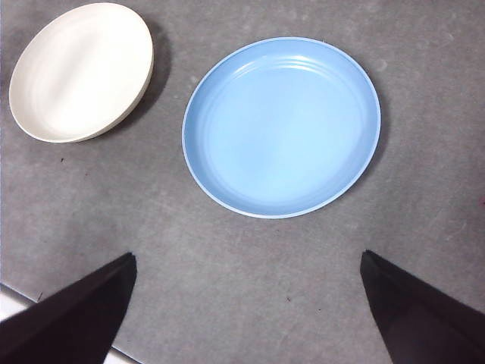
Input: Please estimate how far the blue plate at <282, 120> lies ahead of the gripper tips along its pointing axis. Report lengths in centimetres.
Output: About 26.2 centimetres
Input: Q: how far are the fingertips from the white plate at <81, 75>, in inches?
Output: About 17.0 inches
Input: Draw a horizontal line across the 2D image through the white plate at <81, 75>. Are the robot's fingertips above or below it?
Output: Below
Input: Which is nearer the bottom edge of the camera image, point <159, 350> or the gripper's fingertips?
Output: Point <159, 350>
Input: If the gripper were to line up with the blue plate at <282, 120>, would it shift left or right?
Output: Right
